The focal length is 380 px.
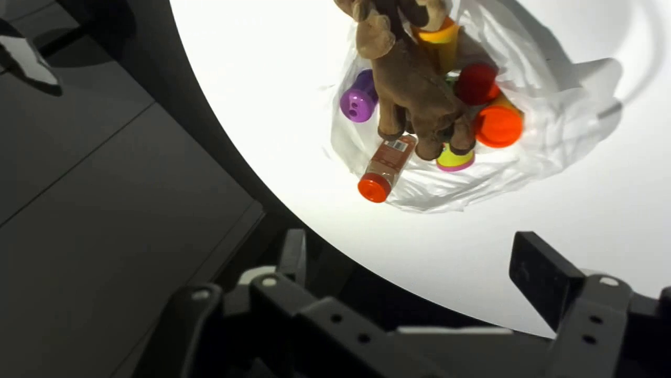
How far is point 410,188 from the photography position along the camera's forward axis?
0.567 meters

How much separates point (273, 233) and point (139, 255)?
0.858 metres

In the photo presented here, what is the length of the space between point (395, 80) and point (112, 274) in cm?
223.6

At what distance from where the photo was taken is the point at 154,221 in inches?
90.23

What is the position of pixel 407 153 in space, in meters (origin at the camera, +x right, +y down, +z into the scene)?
(0.096, -0.052, 0.526)

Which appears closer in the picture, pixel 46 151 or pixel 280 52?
pixel 280 52

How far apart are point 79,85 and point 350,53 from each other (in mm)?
2256

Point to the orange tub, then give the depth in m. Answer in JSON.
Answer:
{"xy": [498, 126], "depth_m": 0.414}

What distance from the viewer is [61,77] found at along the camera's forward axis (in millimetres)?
2097

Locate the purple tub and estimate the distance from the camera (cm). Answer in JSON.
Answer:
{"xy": [359, 101], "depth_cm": 47.2}

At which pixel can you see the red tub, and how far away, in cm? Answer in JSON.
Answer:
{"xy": [477, 84], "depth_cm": 40.4}

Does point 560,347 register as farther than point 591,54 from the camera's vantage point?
No

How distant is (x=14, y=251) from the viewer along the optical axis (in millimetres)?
1864

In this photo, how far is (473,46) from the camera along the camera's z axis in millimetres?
396

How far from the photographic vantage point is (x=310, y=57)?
1.775 feet

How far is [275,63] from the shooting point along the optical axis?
58.3 centimetres

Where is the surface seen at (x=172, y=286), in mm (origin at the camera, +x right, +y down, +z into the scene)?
(-988, 571, 2311)

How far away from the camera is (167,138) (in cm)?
241.5

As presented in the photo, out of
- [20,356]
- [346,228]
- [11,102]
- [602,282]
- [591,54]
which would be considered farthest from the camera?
[11,102]

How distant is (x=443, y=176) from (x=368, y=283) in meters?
1.763

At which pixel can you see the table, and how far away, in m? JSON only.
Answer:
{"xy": [471, 237], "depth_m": 0.671}

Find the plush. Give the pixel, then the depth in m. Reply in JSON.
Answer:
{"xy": [411, 78], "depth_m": 0.360}

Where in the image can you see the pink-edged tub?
[455,158]
